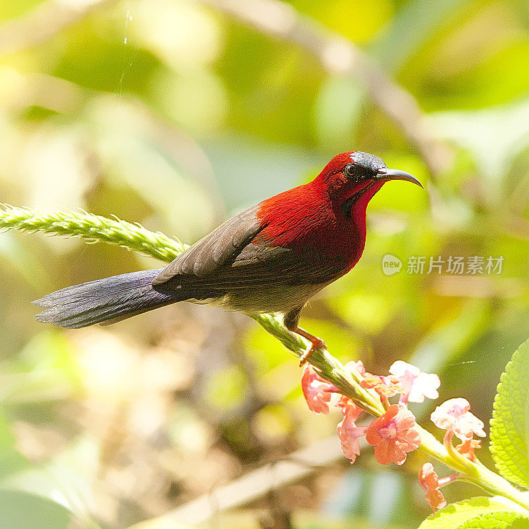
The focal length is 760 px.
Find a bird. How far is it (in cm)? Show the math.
Pixel: (250, 256)
Edges: (38, 320), (419, 185)
Apparent span = √((419 - 38)² + (320 - 185)²) = 404 px
Actual span ≈ 11.3 cm
Depth = focal length × actual span / apparent span = 760 × 11.3 / 404 = 21.3 cm
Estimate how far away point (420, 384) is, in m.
0.221
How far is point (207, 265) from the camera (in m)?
0.208
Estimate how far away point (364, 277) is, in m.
0.281
